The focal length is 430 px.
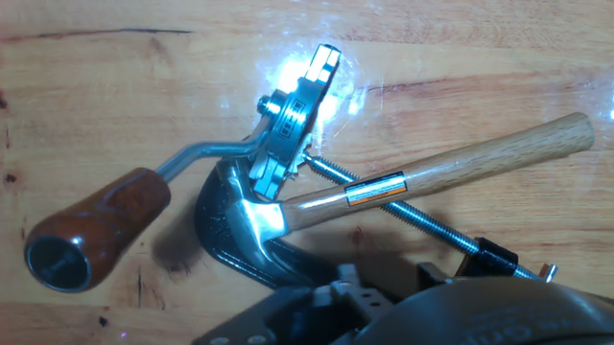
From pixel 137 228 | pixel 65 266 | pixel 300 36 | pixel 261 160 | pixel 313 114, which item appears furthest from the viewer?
pixel 300 36

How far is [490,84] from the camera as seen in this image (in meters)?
0.43

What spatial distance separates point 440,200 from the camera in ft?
1.42

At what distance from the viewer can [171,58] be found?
0.42 metres

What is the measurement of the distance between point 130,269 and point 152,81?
187mm

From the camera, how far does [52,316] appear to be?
1.428ft

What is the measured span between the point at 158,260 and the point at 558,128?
0.39 metres

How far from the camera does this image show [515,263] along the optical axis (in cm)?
41.0

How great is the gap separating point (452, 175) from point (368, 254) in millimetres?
115

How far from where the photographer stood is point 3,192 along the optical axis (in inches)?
16.82

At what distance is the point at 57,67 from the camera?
0.42 m

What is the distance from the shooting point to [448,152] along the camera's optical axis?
39.5 cm

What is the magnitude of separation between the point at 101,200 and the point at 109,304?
25.9 cm

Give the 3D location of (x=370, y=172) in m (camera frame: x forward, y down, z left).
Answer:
(0.430, -0.002, -0.057)

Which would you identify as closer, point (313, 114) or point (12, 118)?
point (313, 114)

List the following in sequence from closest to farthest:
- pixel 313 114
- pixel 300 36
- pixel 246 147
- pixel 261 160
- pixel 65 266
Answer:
1. pixel 65 266
2. pixel 246 147
3. pixel 313 114
4. pixel 261 160
5. pixel 300 36

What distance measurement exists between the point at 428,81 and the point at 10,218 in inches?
17.05

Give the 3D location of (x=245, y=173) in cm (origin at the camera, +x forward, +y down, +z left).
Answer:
(39.3, 0.0, 6.2)

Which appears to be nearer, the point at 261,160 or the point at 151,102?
the point at 261,160

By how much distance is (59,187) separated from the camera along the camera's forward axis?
1.403 feet

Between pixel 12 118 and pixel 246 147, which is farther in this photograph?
pixel 12 118

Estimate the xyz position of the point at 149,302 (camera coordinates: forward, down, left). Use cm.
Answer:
(43.6, 12.8, 16.4)

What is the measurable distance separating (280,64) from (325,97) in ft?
0.18
